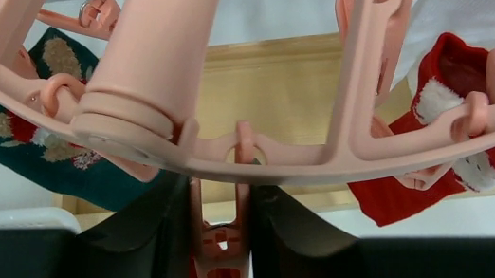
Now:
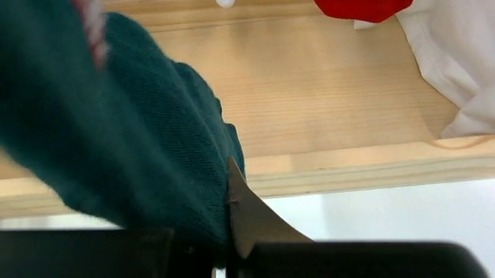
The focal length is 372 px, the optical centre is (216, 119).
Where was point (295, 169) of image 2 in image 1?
[328, 203]
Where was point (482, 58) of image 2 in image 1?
hidden
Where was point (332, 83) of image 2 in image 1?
hidden
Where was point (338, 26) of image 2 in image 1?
hidden
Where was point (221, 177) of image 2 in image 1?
on the gripper
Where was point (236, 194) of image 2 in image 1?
on the gripper
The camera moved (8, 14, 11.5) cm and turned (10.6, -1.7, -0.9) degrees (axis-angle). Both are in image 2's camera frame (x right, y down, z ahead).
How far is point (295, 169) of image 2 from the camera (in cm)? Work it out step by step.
Same point in image 1: (328, 203)
Lens distortion: small
Corrected for the turn = (328, 203) rotated by (-10.6, 1.7, 0.9) degrees = (346, 283)
Parallax in y = 283 - 169 = 114 px
Pixels from centre = 283 - 119 = 164 px
Depth = (focal length * move down - pixels from centre * move ahead) / parallax = (372 * 14 - 164 * 11.5) / 114 = (5208 - 1886) / 114 = 3322 / 114 = 29.1 cm
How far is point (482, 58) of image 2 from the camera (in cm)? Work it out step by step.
Same point in image 1: hidden, so can't triangulate
Depth ≈ 31.6 cm
